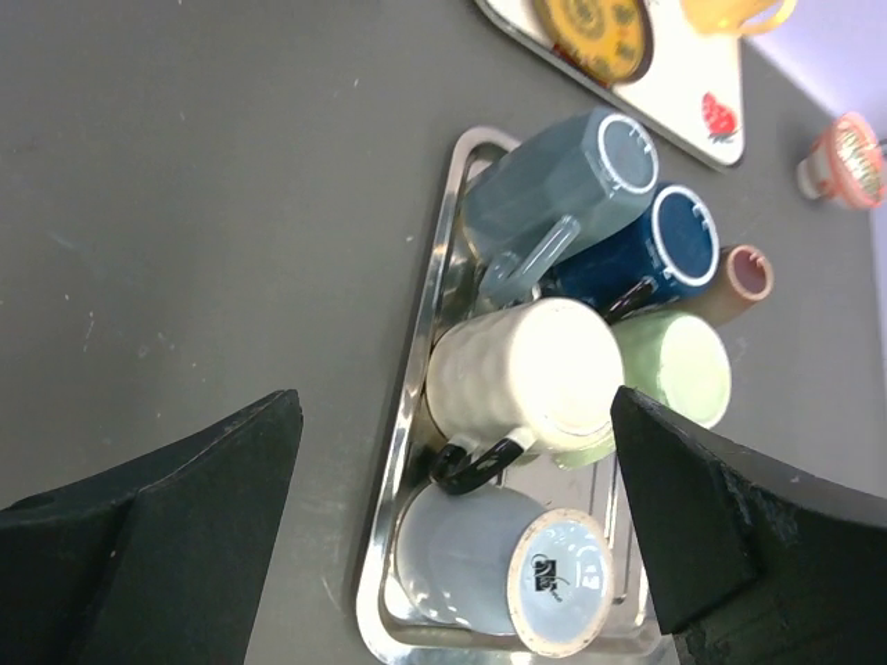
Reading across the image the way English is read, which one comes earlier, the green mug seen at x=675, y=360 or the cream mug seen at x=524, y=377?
The cream mug.
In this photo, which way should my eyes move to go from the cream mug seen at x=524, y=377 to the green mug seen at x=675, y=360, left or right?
Right.
